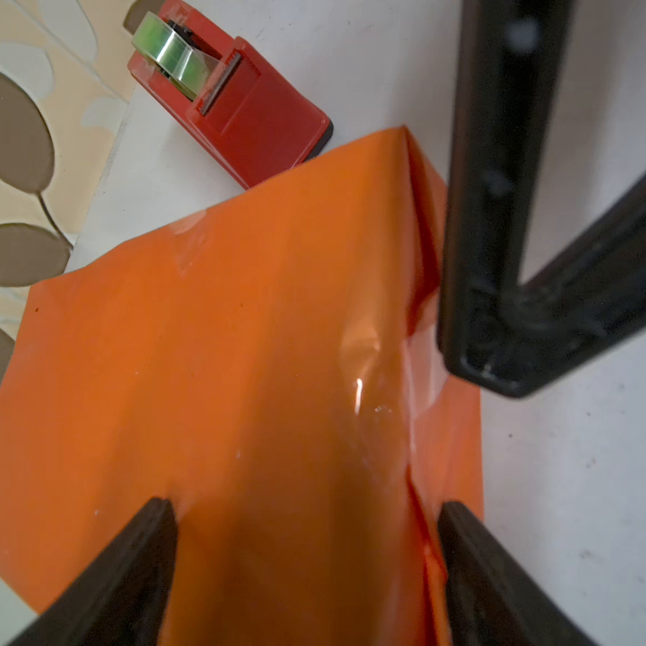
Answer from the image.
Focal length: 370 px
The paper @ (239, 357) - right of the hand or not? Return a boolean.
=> False
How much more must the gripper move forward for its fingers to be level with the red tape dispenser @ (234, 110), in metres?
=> 0.147 m
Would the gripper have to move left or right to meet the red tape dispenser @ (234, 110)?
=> Left
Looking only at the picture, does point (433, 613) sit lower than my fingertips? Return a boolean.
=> True
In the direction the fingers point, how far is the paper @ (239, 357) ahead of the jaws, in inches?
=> 1.0 in
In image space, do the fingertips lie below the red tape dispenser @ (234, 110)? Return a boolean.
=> True
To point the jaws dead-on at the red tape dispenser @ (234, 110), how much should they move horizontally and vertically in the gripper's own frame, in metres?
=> Left 0.035 m, up 0.091 m
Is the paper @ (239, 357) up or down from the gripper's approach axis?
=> Up
